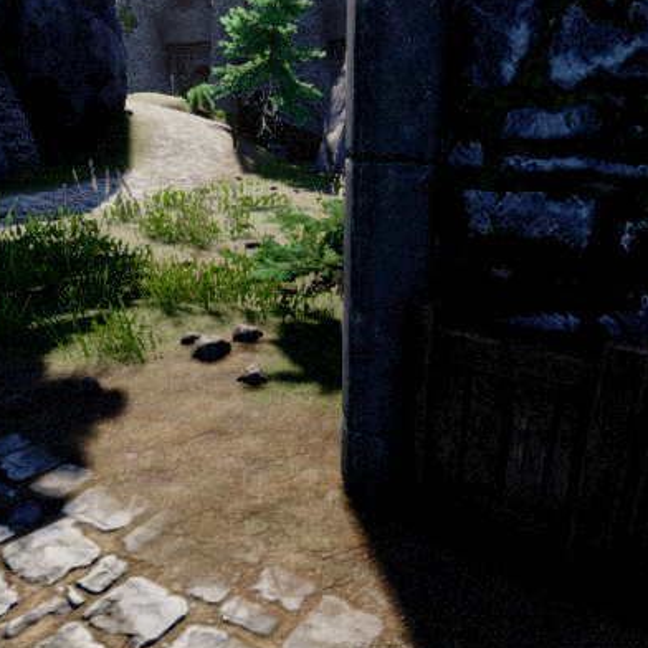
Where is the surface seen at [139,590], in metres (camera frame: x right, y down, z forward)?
(-0.77, 1.14, 2.40)

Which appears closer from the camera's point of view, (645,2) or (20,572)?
(645,2)

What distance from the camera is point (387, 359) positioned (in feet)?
8.37

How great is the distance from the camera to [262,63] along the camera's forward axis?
2713 cm

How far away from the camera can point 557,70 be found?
6.25 feet

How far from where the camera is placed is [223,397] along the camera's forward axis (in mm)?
4066

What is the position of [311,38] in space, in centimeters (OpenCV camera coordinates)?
(-67, -2083, 3913)

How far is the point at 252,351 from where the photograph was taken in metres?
4.90

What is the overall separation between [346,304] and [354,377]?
0.37 m

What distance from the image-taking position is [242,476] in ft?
10.3

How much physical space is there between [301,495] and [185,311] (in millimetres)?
3446

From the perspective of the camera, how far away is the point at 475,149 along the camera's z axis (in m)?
2.19

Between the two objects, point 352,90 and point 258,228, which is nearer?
point 352,90

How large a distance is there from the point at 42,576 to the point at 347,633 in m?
1.38

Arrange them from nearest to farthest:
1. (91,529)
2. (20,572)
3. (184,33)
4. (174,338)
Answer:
(20,572) → (91,529) → (174,338) → (184,33)

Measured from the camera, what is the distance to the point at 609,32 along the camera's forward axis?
1.77m

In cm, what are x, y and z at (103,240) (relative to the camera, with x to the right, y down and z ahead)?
(-318, -124, 840)

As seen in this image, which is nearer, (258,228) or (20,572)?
(20,572)

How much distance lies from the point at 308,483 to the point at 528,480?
1.25m

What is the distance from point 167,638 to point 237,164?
19782 millimetres

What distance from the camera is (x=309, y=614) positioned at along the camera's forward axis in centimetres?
223

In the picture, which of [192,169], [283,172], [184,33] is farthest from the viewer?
[184,33]

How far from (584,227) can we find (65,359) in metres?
4.22
